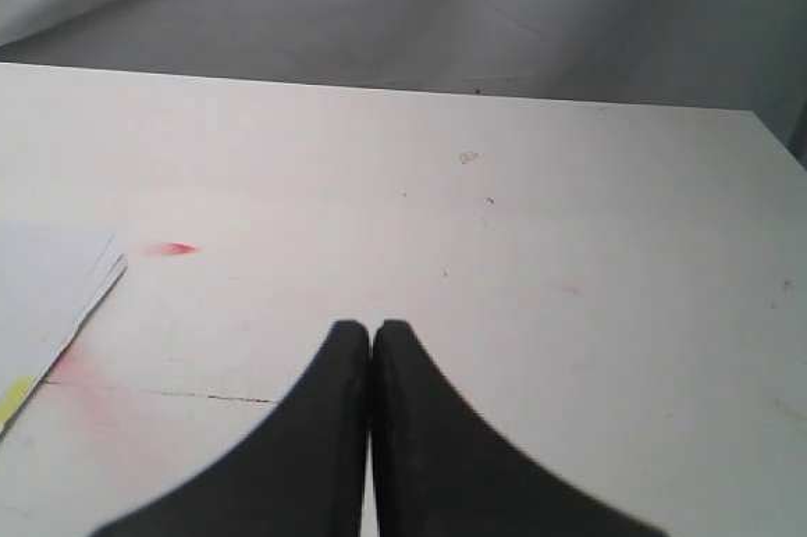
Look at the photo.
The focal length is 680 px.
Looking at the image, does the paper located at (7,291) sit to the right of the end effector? No
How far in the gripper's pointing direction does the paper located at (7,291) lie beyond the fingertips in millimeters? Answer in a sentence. Ignoring sideways offset, the paper located at (7,291) is ahead of the fingertips along the gripper's axis by 256 mm.
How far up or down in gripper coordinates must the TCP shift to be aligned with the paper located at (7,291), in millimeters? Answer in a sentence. The up/down move of the end effector in its own frame that lines it up with the paper located at (7,291) is 105 mm down.
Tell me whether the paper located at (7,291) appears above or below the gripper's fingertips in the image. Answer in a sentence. The paper located at (7,291) appears above the gripper's fingertips in the image.
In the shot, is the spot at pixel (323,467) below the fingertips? Yes.
